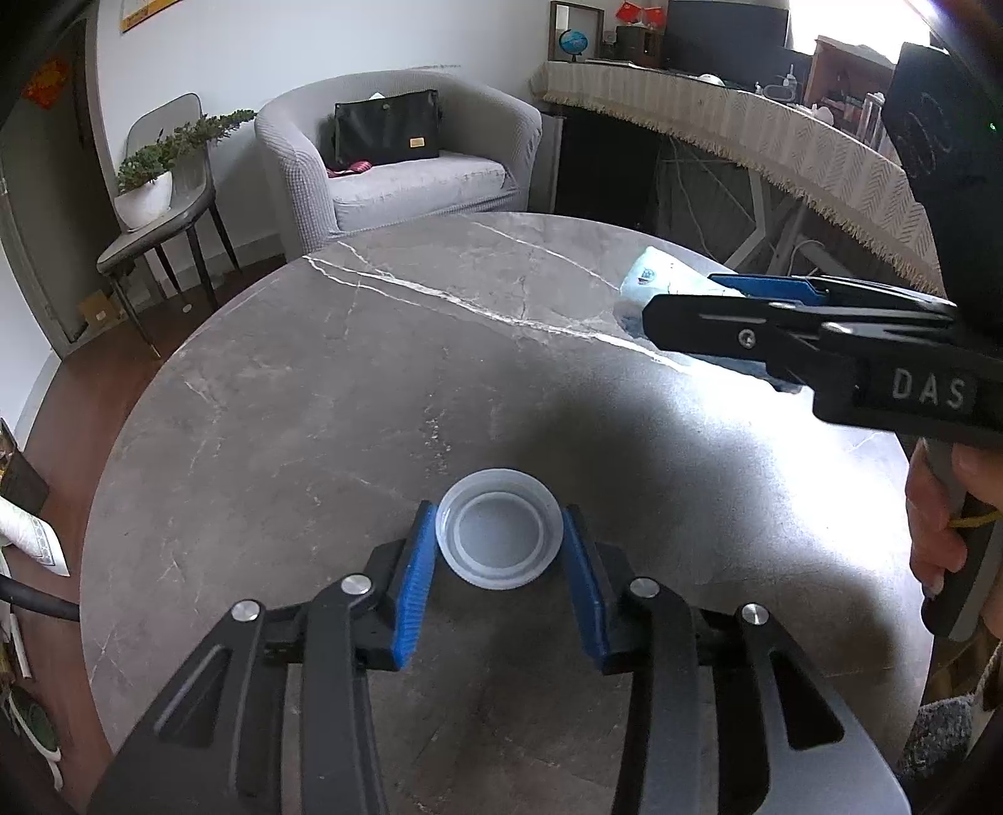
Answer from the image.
> Tell me if the plastic lid would slide into a 1.6 cm opening without touching the sides. True or false?
False.
> Which of the plastic lid and the worktop is at the greater distance from the camera?
The worktop.
